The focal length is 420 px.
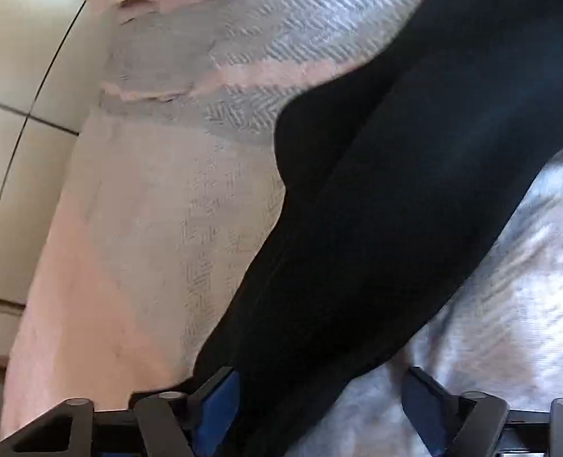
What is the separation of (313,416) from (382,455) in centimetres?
3.5

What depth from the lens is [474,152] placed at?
0.493 feet

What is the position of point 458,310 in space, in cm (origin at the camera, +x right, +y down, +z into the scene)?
(7.0, 3.2, 15.6)

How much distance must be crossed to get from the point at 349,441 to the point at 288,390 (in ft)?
0.116

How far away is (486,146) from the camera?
0.149 meters

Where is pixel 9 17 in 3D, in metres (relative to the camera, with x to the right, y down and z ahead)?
(-1.215, -0.962, 1.420)

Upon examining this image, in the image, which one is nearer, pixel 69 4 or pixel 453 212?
pixel 453 212

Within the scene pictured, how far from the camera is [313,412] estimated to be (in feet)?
0.536

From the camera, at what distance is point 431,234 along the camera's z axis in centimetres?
15.8

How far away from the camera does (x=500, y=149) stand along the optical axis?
14.8 cm

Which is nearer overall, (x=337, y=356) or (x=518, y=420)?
(x=518, y=420)

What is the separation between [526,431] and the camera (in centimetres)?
7.5

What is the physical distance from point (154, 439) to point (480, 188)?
141 mm

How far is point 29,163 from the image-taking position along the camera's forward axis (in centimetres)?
167.5

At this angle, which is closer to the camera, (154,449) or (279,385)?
(154,449)

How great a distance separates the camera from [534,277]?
0.450ft

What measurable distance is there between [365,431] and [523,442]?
9.8 cm

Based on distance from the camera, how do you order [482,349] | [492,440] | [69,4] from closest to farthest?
[492,440], [482,349], [69,4]

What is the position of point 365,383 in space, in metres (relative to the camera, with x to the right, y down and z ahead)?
(0.033, 0.062, 0.160)

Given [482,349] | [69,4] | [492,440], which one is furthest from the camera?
[69,4]

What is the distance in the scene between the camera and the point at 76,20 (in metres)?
1.578

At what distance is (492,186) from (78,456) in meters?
0.158

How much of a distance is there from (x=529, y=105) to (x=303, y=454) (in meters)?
0.175
